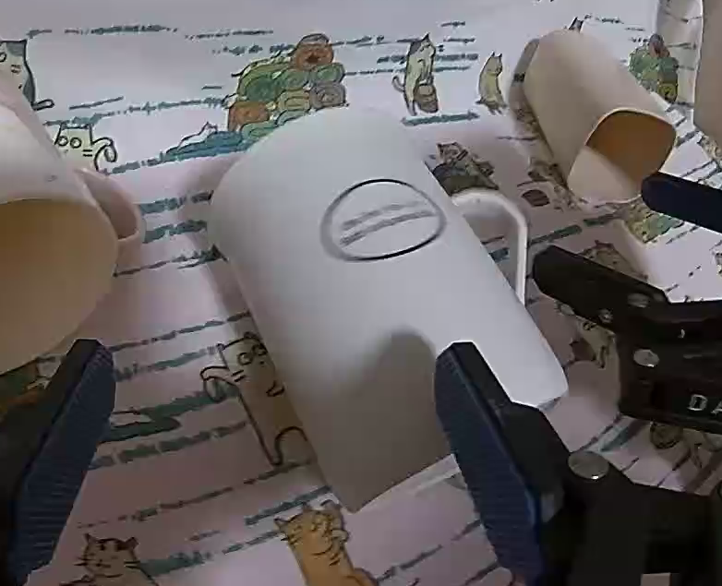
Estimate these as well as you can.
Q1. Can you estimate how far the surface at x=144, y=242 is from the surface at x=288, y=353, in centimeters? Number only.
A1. 9.9

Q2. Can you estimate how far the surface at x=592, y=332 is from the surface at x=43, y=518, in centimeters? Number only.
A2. 25.2

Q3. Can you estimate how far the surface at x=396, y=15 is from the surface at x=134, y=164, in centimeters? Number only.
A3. 16.5

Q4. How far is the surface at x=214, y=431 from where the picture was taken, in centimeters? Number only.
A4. 18.7

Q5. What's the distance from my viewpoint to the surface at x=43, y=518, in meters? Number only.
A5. 0.071

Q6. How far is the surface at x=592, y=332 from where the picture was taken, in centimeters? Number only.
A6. 26.5

